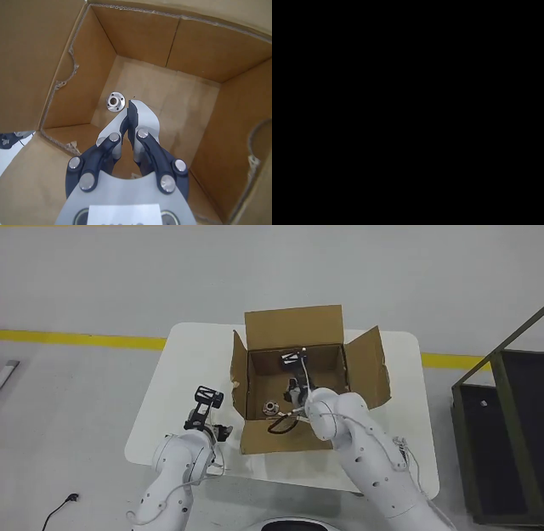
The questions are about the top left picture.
closer one (point (136, 55), the cardboard box located at (147, 50)): cardboard box located at (147, 50)
more remote of point (233, 38) and point (203, 166): point (203, 166)
farther of point (117, 124) and point (119, 39): point (119, 39)
Distance (the cardboard box located at (147, 50), point (41, 165)) (centimeters): 28.0
straight-line distance point (233, 38) to point (212, 87) (centimeters): 14.7
point (41, 165) distance from lens (centimeters): 13.4
depth to point (212, 87) (centimeters): 26.3
Euclidean distance point (203, 166) to point (136, 55) (centimeters): 29.9
